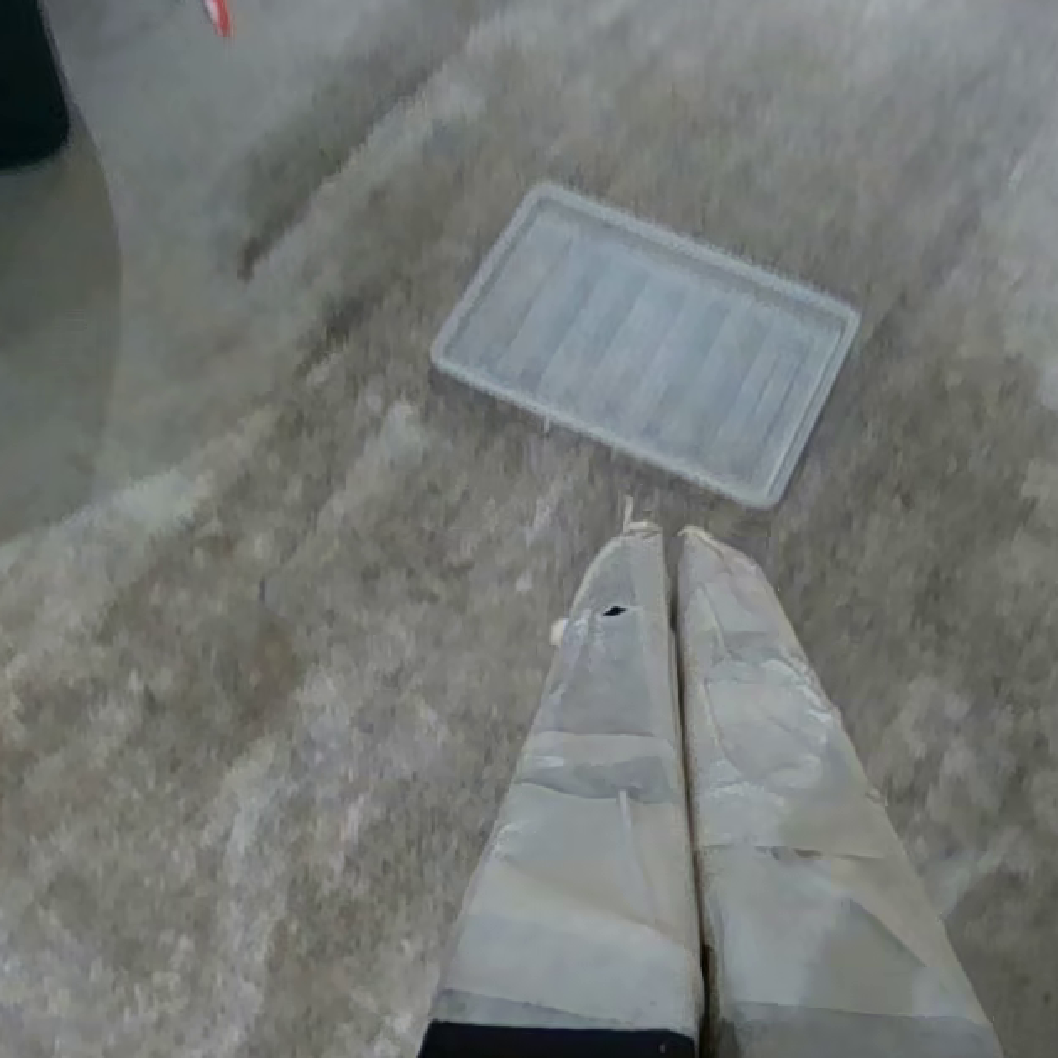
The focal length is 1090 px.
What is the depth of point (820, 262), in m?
0.828
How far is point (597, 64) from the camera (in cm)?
89.1
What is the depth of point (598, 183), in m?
0.848
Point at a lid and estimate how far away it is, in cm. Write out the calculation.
Position in the image: (649, 343)
Endpoints: (479, 269), (818, 414)
Apparent size = √((818 - 479)² + (414 - 269)²) = 369 px
Real size ≈ 27.3 cm
Distance = focal length × real size / apparent size = 1090 × 27.3 / 369 = 80.6 cm
